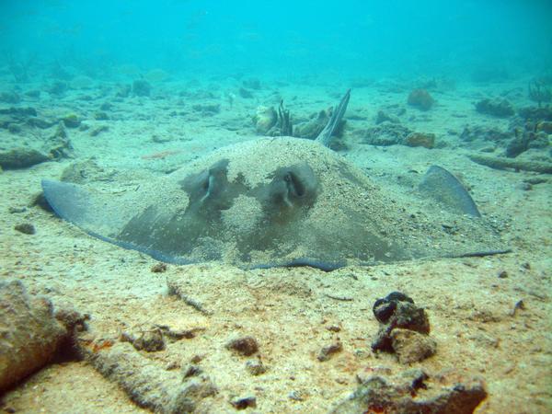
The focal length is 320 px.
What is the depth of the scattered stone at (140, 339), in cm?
206.4
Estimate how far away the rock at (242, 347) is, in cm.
208.8
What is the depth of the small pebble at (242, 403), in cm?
162.3
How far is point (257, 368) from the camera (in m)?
1.92
